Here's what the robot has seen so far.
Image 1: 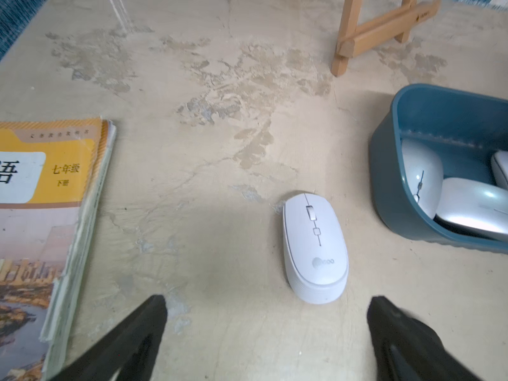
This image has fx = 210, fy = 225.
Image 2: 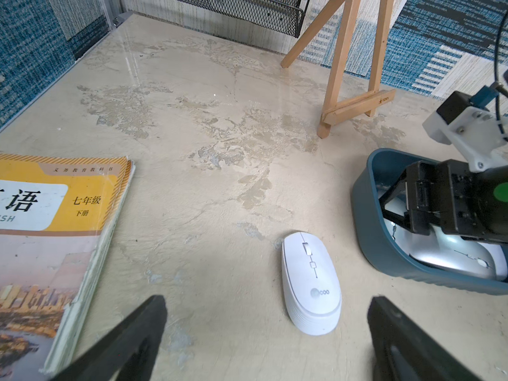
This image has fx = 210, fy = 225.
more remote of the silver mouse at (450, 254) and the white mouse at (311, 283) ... silver mouse
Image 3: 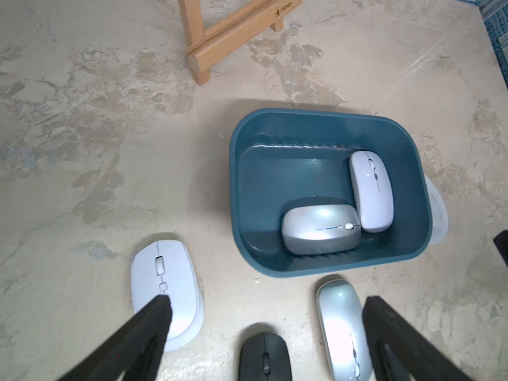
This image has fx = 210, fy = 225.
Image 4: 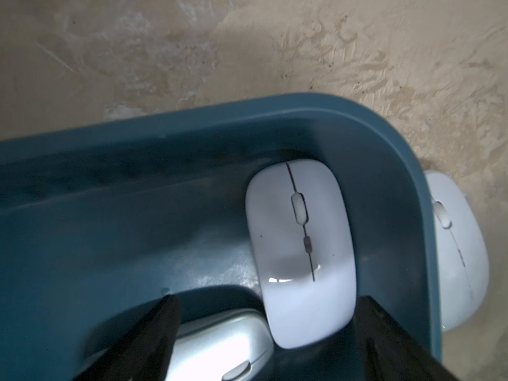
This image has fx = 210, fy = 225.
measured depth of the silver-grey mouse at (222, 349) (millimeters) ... 117
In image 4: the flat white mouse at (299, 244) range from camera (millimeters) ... 111
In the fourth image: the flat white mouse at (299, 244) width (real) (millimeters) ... 53
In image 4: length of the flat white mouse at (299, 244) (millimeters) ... 93
